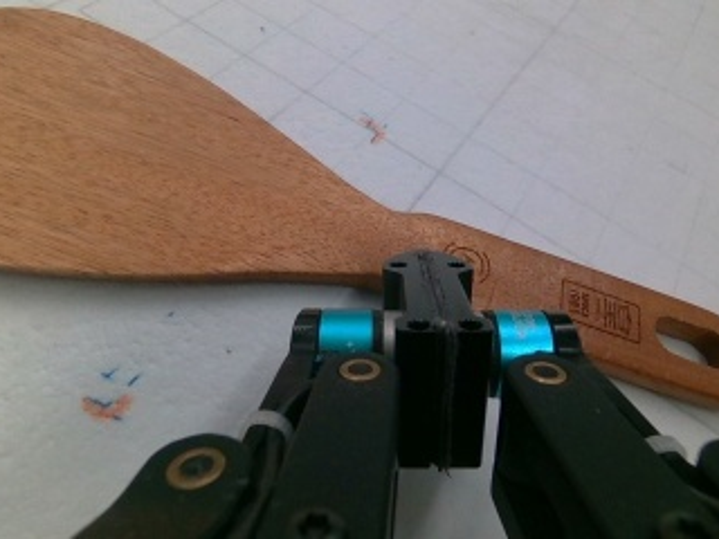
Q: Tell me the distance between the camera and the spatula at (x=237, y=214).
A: 4.0 inches
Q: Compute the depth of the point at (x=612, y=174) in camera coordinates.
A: 6.0 inches
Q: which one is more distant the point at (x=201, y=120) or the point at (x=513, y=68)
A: The point at (x=513, y=68)
